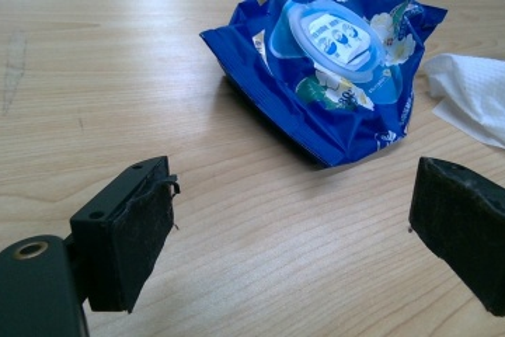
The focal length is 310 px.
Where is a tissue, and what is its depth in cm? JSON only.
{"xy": [476, 83], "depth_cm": 23.2}
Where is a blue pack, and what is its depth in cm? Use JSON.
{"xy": [319, 58], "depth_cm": 20.8}
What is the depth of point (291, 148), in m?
0.188
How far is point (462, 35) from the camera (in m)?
0.381
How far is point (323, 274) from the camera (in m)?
0.140
